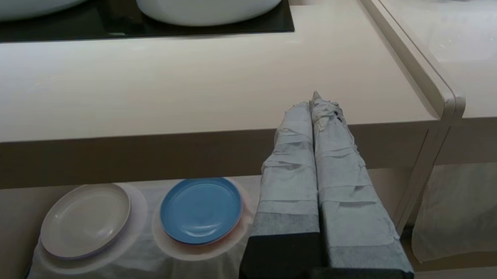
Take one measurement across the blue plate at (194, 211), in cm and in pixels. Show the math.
True size: about 19.3 cm
Opposite edges: (160, 213), (241, 209)
Apparent size = sqrt((241 - 160)^2 + (213 - 209)^2) = 81 px
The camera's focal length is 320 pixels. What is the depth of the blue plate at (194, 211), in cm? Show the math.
Depth = focal length * true size / apparent size = 320 * 19.3 / 81 = 76.2 cm
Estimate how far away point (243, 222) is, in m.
0.75
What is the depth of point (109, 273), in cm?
67.9
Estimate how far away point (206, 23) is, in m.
0.59
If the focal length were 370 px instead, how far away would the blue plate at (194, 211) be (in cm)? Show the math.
Depth = focal length * true size / apparent size = 370 * 19.3 / 81 = 88.2 cm
